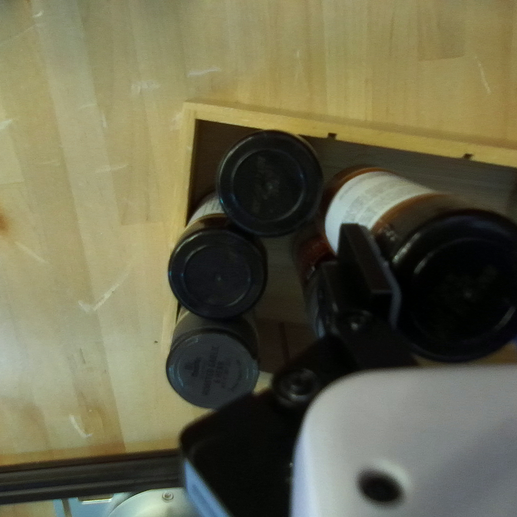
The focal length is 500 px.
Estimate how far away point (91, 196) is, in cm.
33.0
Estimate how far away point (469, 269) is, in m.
0.14
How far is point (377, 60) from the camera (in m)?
0.30
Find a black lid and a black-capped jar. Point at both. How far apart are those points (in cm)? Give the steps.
Black lid: pixel (271, 178), depth ~ 20.6 cm
Black-capped jar: pixel (213, 370), depth ~ 23.1 cm
Offset in the image plane ~ 8.8 cm
Depth offset = 23.1 - 20.6 = 2.5 cm
Straight-line distance = sqrt(offset in the image plane**2 + depth offset**2) = sqrt(8.8**2 + 2.5**2) = 9.1 cm
